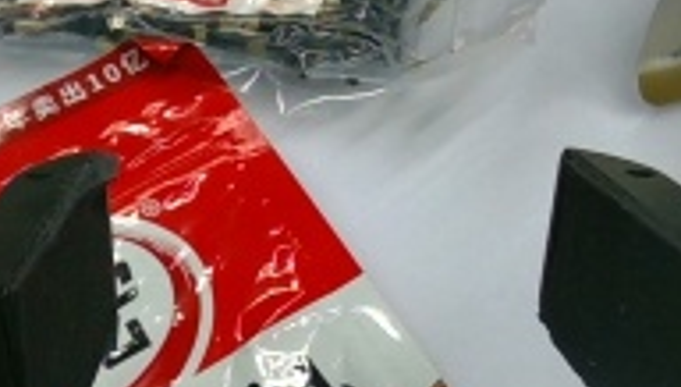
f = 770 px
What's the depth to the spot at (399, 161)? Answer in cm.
25.1 cm from the camera.
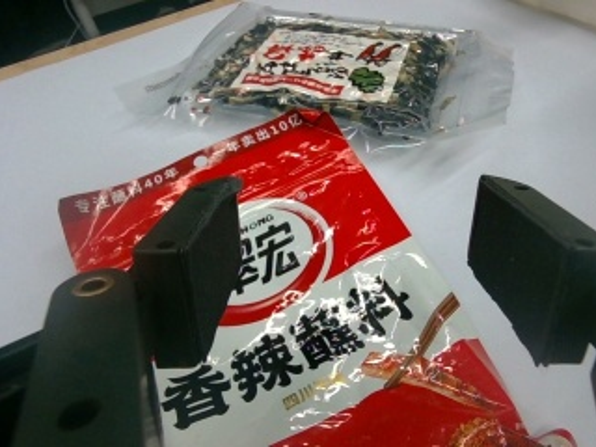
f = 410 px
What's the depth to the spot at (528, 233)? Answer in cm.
8.3 cm from the camera.
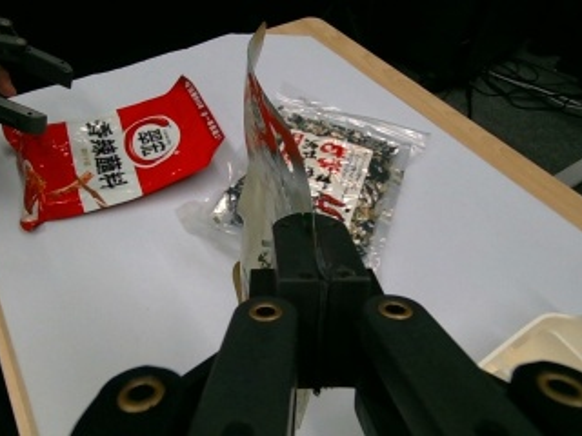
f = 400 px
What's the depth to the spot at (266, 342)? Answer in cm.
6.3 cm from the camera.
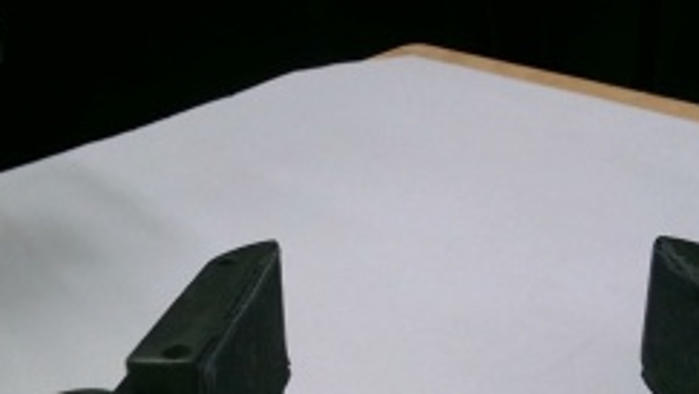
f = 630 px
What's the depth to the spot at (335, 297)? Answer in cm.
33.3 cm from the camera.
